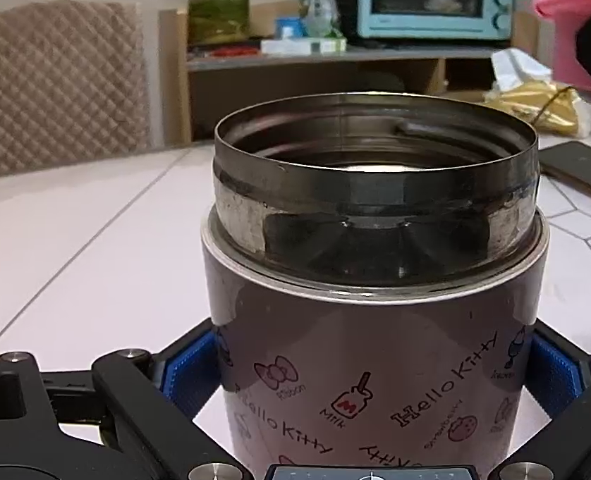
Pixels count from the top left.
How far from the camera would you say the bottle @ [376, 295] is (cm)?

About 8.7 centimeters.

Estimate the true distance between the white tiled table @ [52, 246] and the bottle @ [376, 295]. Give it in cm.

About 32.9 centimeters.

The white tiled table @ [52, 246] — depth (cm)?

About 35.5 centimeters.

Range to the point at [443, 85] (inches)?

About 43.3 inches.

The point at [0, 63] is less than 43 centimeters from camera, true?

No.

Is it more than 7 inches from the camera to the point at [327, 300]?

No.

